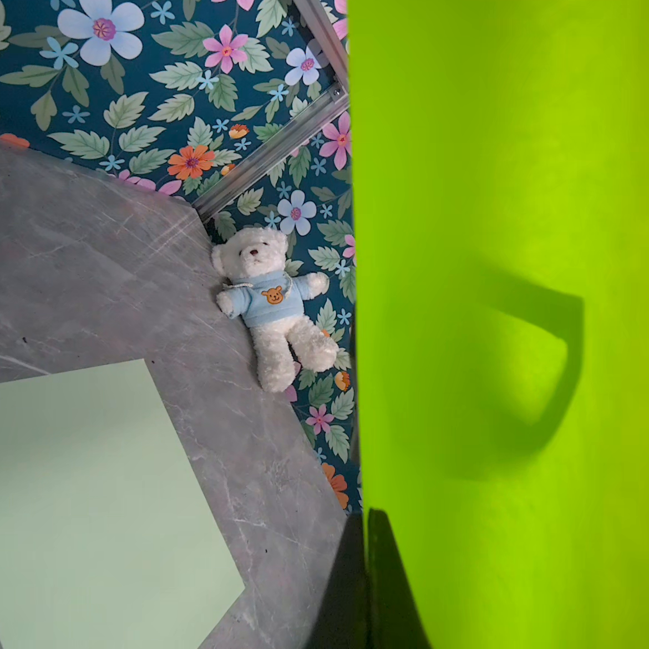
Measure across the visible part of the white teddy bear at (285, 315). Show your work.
Real span ≈ 30.3 cm
Opposite edges: (240, 230), (315, 371)
Span in pixels = √((315 − 240)² + (371 − 230)²) = 160 px
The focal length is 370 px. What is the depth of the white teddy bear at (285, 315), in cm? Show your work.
Depth = focal length × real span / span in pixels = 370 × 30.3 / 160 = 70.1 cm
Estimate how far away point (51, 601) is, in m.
0.30
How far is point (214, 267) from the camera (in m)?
0.74
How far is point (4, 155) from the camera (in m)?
0.46
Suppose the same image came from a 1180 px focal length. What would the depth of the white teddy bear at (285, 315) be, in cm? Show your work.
Depth = focal length × real span / span in pixels = 1180 × 30.3 / 160 = 223.5 cm
